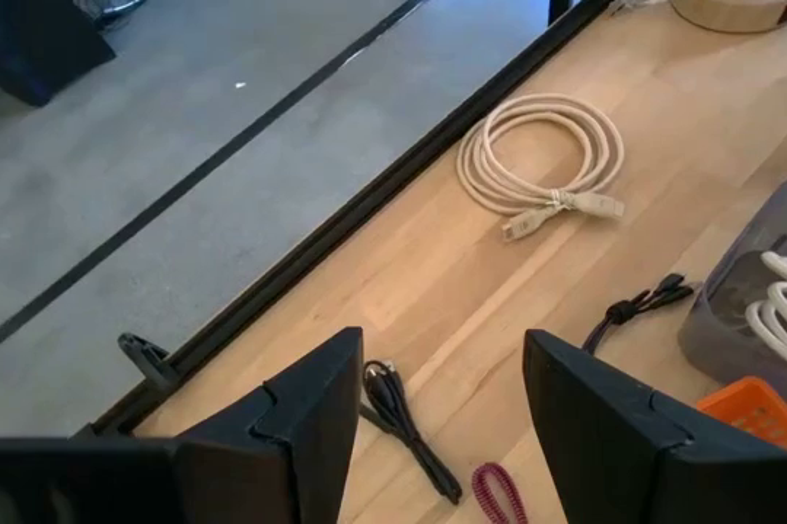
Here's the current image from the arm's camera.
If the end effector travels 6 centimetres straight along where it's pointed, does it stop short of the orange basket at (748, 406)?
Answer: Yes
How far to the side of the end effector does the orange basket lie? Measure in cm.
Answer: Right: 20.8 centimetres
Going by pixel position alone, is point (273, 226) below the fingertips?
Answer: No
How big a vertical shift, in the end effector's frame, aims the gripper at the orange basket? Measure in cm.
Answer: Down: 12.6 centimetres
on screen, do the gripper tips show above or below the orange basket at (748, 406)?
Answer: Above
